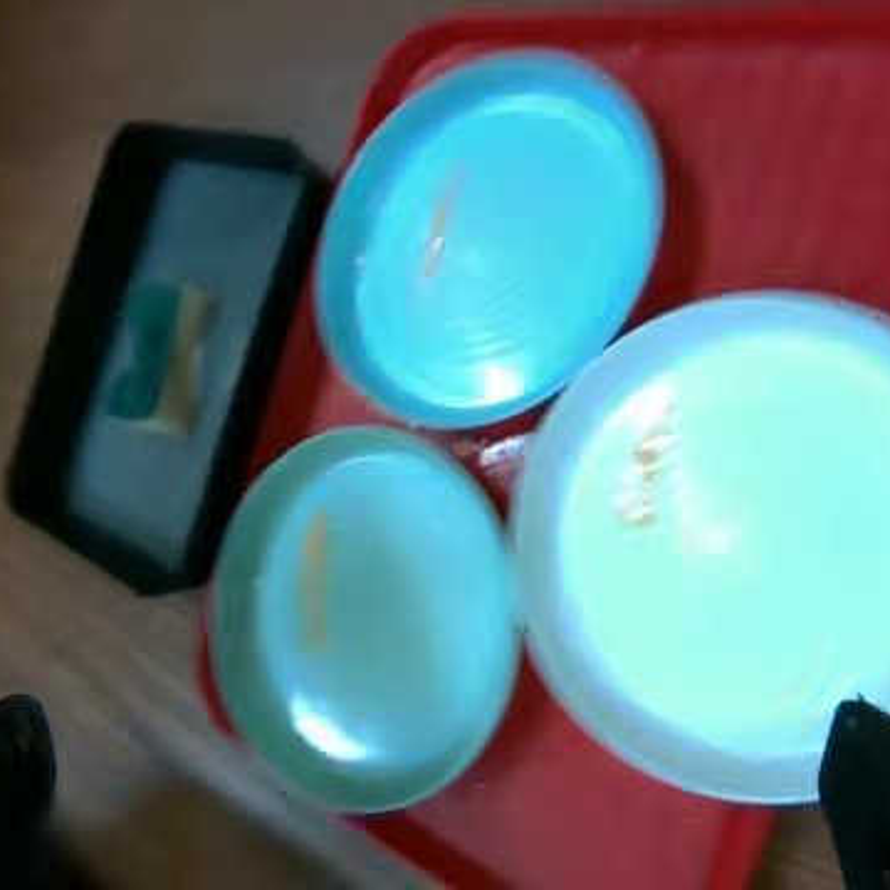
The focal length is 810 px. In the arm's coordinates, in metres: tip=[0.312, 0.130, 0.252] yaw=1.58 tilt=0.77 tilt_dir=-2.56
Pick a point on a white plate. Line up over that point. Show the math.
White plate: pixel (777, 510)
Going straight down, the gripper lands at: (739, 644)
Error right in the image: about 0.017 m
Error up in the image: about 0.052 m
Image right, in the arm's axes = (cos(yaw), sin(yaw)) = (cos(1.58), sin(1.58)) = (-0.009, 1.000)
Image up, in the arm's axes = (-sin(yaw), cos(yaw)) = (-1.000, -0.009)
Move = error right * image right + error up * image up = 0.017 * (-0.009, 1.000) + 0.052 * (-1.000, -0.009) = (-0.052, 0.017) m
Goal = tip + move = (0.312, 0.130) + (-0.052, 0.017) = (0.260, 0.147) m
Length of the move = sqrt((-0.052)^2 + 0.017^2) = 0.055 m
Lined up before moving (within 0.02 m)? 0.055 >= 0.02, so no
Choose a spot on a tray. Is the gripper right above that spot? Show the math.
Tray: pixel (826, 110)
Going straight down, the gripper lands at: (739, 644)
Error right in the image: about 0.049 m
Error up in the image: about 0.218 m
Image right, in the arm's axes = (cos(yaw), sin(yaw)) = (cos(1.58), sin(1.58)) = (-0.009, 1.000)
Image up, in the arm's axes = (-sin(yaw), cos(yaw)) = (-1.000, -0.009)
Move = error right * image right + error up * image up = 0.049 * (-0.009, 1.000) + 0.218 * (-1.000, -0.009) = (-0.218, 0.047) m
Goal = tip + move = (0.312, 0.130) + (-0.218, 0.047) = (0.094, 0.177) m
Length of the move = sqrt((-0.218)^2 + 0.047^2) = 0.223 m
Lined up (within 0.02 m)? 0.223 >= 0.02, so no
